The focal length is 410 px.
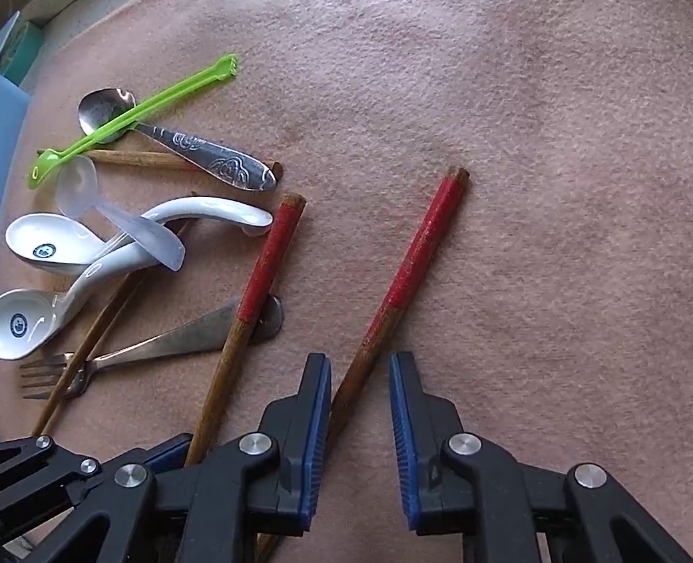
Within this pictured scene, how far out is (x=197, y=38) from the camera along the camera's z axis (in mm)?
183

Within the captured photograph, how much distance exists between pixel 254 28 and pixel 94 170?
0.373 ft

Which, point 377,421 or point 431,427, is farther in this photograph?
point 377,421

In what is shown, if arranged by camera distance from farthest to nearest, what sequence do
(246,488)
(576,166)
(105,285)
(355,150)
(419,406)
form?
(105,285), (355,150), (576,166), (419,406), (246,488)

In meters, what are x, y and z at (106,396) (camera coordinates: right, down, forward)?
(-0.118, 0.058, 0.172)

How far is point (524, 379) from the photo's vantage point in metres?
0.111

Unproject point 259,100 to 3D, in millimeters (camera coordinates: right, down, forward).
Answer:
(-37, -75, 158)

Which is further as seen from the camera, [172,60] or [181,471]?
[172,60]

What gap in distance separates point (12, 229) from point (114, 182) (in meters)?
0.073

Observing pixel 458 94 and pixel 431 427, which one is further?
pixel 458 94

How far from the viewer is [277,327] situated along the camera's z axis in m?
0.141

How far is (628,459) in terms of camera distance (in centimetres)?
9.5

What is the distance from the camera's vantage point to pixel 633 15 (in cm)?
10.7

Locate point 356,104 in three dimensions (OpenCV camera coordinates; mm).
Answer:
(3, -66, 143)

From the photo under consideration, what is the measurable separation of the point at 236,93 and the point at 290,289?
0.093 metres

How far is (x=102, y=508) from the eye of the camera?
0.059 meters

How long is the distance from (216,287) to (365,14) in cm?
12.8

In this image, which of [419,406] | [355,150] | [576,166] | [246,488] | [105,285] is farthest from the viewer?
[105,285]

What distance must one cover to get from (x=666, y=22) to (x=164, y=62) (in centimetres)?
24.8

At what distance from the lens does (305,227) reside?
14.3cm

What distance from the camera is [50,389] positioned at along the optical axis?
0.621 feet

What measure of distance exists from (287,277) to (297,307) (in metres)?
0.011

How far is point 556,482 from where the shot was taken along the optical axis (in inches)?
2.70
